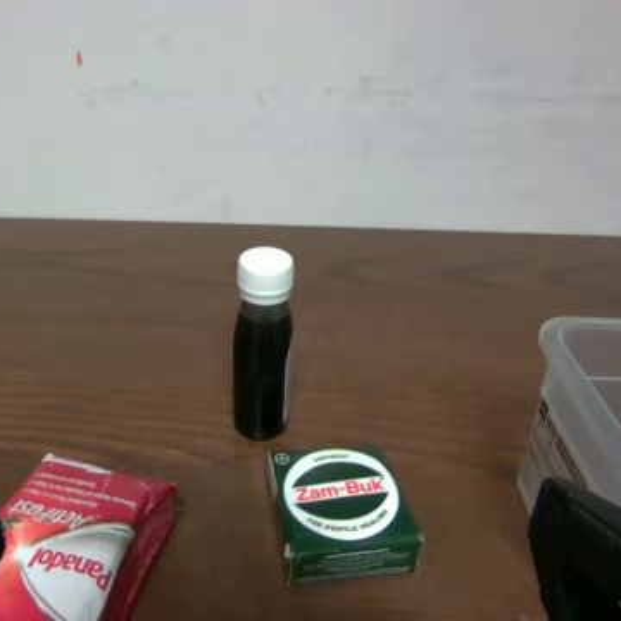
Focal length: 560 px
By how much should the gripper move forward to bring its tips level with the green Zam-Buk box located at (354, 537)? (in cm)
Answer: 11.5 centimetres
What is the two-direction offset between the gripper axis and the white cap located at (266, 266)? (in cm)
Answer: right: 0.8 centimetres, then down: 3.4 centimetres
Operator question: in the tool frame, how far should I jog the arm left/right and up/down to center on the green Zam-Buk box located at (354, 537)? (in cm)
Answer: right: 4.8 centimetres, then down: 13.4 centimetres
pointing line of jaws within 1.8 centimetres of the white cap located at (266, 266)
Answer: no
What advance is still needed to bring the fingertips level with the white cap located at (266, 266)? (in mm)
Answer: 200 millimetres
